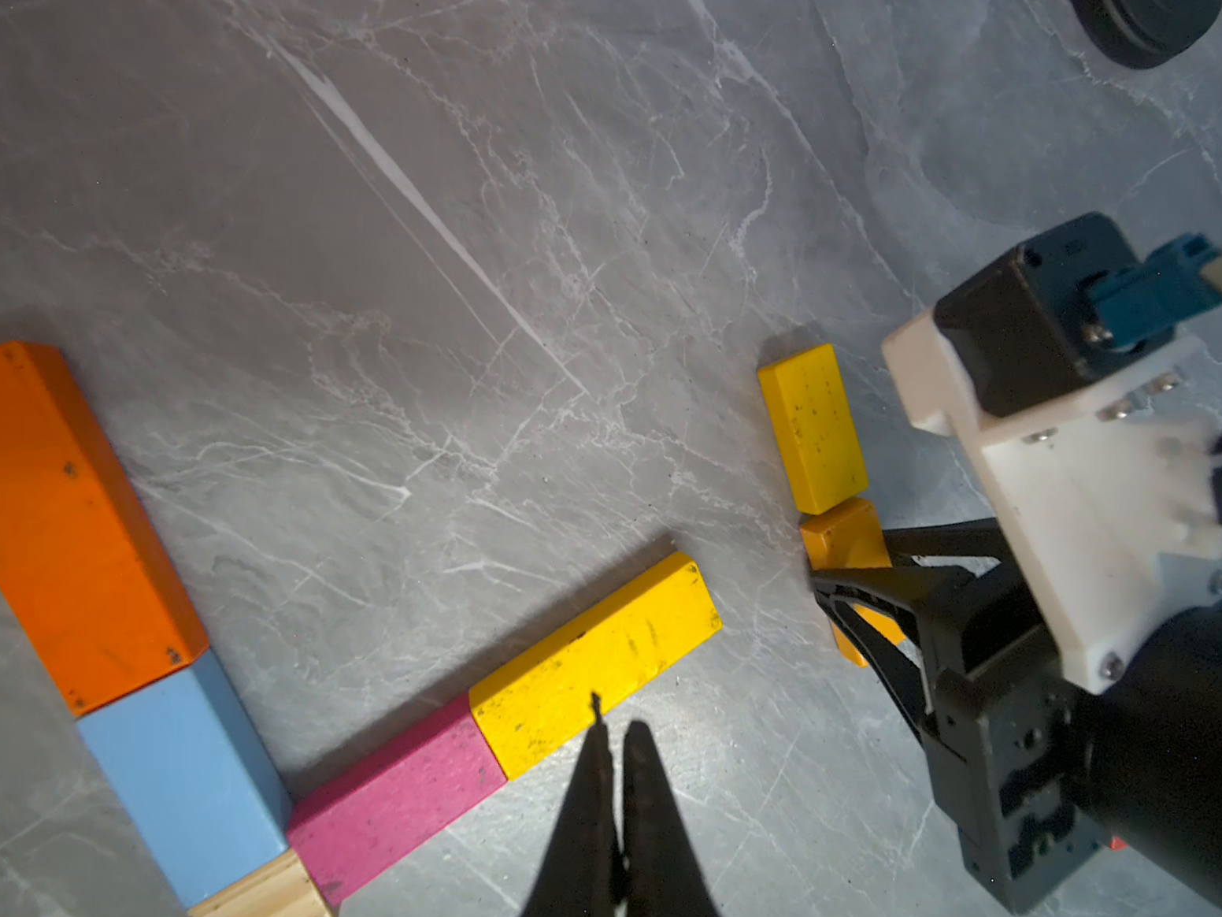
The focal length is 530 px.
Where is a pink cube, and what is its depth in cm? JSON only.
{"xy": [357, 826], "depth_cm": 16.7}
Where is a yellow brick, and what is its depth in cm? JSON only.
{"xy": [615, 648], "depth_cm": 19.1}
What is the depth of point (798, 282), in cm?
22.2
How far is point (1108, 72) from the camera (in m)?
0.275
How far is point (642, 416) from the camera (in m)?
0.203
